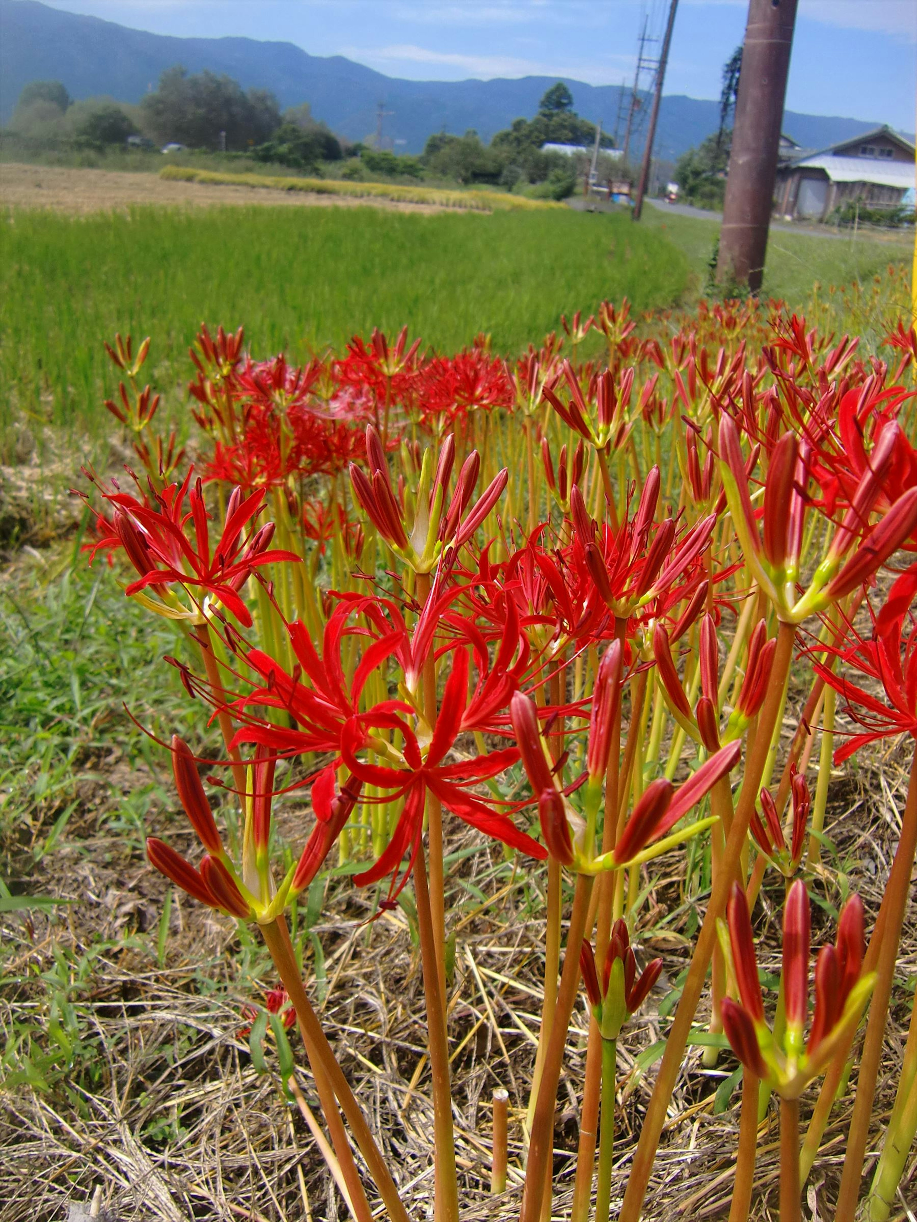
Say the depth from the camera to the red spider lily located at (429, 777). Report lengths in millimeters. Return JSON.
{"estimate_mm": 410}

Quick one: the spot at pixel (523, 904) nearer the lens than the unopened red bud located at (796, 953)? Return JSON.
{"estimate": false}

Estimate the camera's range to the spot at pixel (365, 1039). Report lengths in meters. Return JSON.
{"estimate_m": 0.459}

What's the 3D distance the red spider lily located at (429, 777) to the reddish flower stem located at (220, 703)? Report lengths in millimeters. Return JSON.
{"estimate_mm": 88}

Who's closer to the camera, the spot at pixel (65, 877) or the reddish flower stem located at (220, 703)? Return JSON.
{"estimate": "reddish flower stem located at (220, 703)"}

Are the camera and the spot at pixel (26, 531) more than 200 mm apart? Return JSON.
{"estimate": true}

